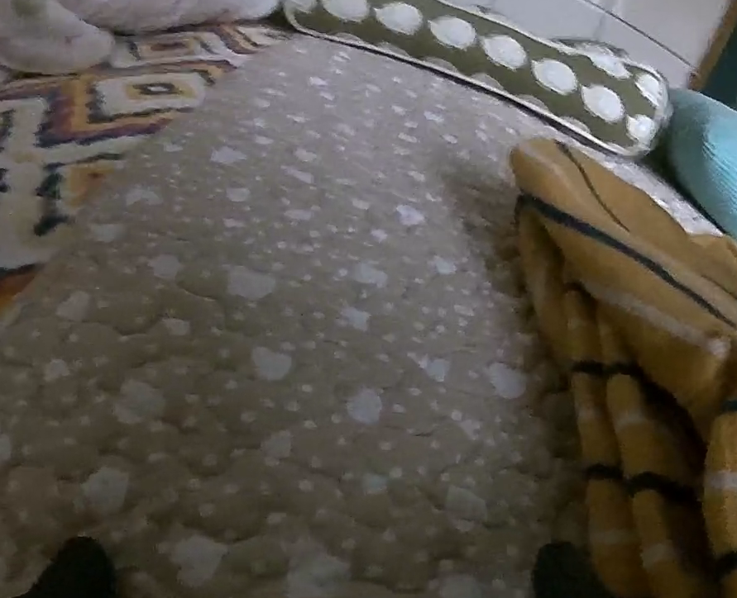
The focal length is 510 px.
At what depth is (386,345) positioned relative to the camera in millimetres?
169

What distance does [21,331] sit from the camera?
128 mm

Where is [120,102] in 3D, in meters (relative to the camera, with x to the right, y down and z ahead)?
(-0.147, -0.129, 0.273)

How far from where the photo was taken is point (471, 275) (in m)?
0.22

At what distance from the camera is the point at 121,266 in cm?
15.8

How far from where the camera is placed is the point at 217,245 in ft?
0.59

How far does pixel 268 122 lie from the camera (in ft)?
0.93

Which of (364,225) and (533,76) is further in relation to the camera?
(533,76)

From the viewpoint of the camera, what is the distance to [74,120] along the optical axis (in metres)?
0.24

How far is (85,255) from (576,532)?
0.613 ft

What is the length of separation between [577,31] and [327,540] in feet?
7.19

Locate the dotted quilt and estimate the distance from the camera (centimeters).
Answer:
[259, 306], 16.3 centimeters

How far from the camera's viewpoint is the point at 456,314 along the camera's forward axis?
0.20 metres

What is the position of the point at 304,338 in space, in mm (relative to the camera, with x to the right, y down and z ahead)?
(-20, 12, 159)

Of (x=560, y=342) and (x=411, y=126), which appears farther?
(x=411, y=126)

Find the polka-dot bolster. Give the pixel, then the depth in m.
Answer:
(473, 49), 0.456 m

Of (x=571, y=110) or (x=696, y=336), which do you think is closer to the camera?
(x=696, y=336)

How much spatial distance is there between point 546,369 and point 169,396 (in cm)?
13.9

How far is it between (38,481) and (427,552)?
0.10 metres

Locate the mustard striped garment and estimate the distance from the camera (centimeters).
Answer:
(716, 414), 11.0 centimeters
